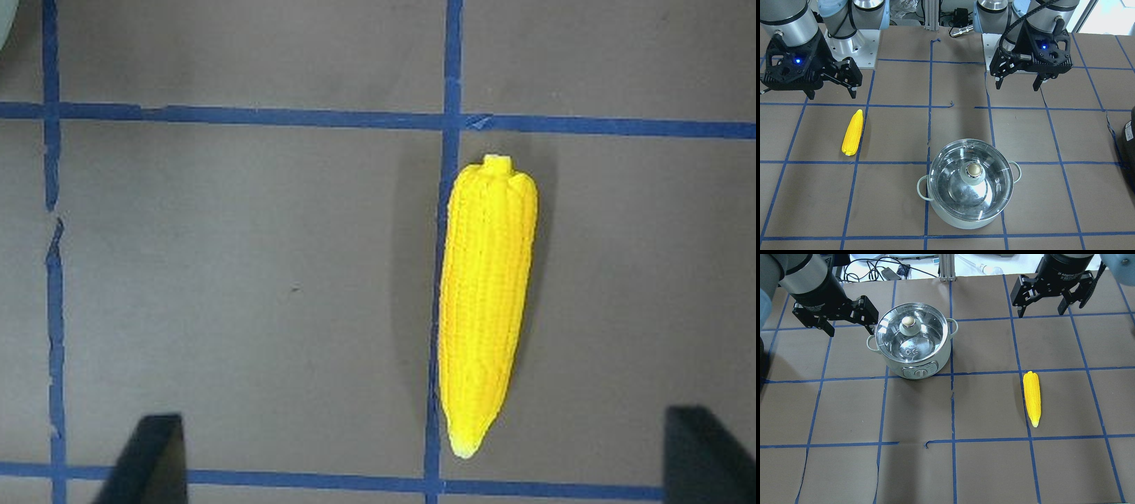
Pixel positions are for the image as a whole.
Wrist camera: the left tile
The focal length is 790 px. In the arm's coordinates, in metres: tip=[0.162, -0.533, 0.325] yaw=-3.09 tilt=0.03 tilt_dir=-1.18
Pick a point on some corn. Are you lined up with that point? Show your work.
Corn: at (487, 302)
Going straight down, the gripper lands at: (391, 200)
Error right in the image ≈ 0.052 m
Error up in the image ≈ -0.054 m
Image right, in the arm's axes = (cos(yaw), sin(yaw)) = (cos(-3.09), sin(-3.09)) = (-0.999, -0.052)
Image up, in the arm's axes = (-sin(yaw), cos(yaw)) = (0.052, -0.999)
Move = error right × image right + error up × image up = 0.052 × (-0.999, -0.052) + (-0.054) × (0.052, -0.999) = (-0.055, 0.051) m
Goal = tip + move = (0.162, -0.533) + (-0.055, 0.051) = (0.107, -0.482) m
Length of the move = √((-0.055)² + 0.051²) = 0.075 m
Lined up (within 0.02 m)? 0.075 ≥ 0.02, so no
